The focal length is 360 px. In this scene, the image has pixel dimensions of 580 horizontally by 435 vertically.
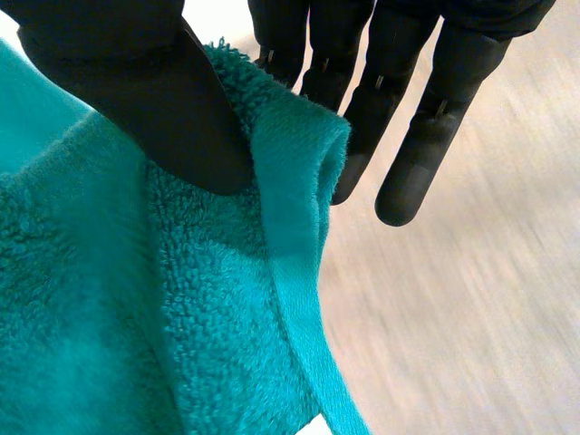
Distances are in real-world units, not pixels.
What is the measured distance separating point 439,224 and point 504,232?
9.4 cm

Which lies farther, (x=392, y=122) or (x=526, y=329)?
(x=392, y=122)

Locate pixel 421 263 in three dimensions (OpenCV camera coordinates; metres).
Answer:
(0.216, 0.078, 0.572)

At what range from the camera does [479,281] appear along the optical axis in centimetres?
53.7

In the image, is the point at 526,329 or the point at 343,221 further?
the point at 343,221

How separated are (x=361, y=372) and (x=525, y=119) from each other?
48.8cm

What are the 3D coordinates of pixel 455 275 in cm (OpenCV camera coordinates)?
(26.1, 9.5, 55.0)

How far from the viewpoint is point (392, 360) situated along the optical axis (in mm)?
548

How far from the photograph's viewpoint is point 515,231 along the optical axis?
0.54m

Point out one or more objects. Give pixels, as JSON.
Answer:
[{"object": "green towel", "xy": [182, 317]}]

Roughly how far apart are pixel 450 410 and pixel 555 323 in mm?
191

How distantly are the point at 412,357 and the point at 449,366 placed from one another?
0.171ft

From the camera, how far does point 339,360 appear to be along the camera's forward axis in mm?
575

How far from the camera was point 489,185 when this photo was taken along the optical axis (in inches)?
22.40

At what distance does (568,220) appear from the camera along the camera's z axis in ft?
1.70

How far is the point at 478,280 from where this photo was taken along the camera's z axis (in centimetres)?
53.7

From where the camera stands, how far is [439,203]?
23.15 inches
